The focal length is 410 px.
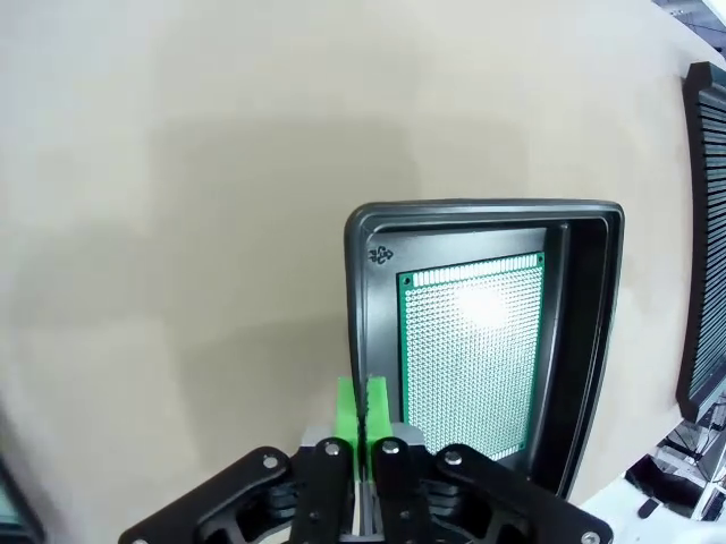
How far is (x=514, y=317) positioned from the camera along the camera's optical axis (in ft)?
0.577

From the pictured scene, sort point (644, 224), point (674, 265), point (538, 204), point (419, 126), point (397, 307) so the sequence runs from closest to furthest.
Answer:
point (538, 204) < point (397, 307) < point (419, 126) < point (644, 224) < point (674, 265)

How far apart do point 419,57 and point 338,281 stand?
14.4 centimetres

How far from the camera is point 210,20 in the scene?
0.174 metres

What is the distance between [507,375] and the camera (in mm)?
182

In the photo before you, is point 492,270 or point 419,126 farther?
point 419,126

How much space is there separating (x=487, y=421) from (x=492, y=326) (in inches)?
1.97

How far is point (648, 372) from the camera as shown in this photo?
39.4 centimetres

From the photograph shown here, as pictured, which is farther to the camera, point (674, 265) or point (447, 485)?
point (674, 265)

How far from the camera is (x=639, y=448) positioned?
1.418ft

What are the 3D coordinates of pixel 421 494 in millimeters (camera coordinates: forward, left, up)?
(88, -14, -52)

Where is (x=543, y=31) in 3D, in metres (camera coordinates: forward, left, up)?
(0.255, -0.139, 0.190)

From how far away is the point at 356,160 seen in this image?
8.62 inches

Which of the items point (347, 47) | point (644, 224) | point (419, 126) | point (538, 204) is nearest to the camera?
point (538, 204)

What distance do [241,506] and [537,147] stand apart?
0.281 m

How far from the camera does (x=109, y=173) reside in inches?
6.73

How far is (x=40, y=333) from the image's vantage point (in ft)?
0.548

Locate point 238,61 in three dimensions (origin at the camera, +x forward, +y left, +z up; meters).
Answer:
(0.185, 0.065, 0.111)

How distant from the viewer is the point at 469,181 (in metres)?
0.249

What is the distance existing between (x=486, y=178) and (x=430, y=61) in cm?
8.3

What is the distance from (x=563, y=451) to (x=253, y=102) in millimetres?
244

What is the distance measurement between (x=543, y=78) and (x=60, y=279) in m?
0.338

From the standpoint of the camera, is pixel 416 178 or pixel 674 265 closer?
pixel 416 178
